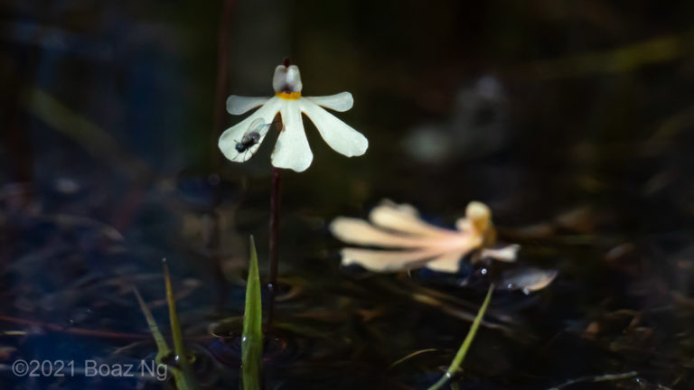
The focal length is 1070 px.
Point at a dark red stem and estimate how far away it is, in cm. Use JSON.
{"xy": [275, 242], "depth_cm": 7.8}
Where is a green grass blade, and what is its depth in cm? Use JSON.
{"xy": [153, 328], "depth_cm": 7.5}
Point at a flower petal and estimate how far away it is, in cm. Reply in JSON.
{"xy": [385, 259], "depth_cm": 8.9}
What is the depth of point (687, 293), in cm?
8.6
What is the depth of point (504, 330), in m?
0.080
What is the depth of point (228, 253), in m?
0.091
